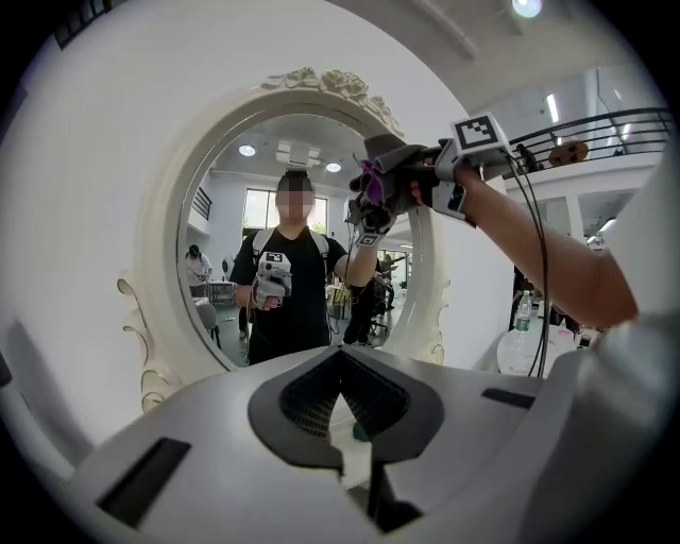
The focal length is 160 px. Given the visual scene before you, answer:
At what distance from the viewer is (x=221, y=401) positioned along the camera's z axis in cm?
4.5

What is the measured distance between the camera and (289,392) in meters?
0.06

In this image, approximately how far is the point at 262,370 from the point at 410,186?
1.162ft

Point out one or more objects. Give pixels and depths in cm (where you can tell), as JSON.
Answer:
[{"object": "glass", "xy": [307, 214]}, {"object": "cloth", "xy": [374, 176], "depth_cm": 27.7}]

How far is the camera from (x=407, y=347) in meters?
0.32

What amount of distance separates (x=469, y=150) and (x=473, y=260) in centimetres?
37.6

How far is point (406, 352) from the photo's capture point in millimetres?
317

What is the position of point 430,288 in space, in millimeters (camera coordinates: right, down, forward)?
(197, 38, 320)

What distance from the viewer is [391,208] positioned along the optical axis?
33.1 cm

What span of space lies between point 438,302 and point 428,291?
0.04 metres

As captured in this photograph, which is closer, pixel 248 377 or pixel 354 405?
pixel 248 377

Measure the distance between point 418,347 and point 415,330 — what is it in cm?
4.5

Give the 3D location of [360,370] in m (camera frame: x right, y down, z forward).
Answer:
(0.012, 0.056, 0.082)

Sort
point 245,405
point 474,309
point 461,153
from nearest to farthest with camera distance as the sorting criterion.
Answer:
1. point 245,405
2. point 461,153
3. point 474,309

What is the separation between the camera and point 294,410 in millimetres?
62

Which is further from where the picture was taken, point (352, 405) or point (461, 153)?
point (461, 153)

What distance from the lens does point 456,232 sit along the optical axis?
1.195 ft

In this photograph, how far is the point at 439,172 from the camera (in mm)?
192
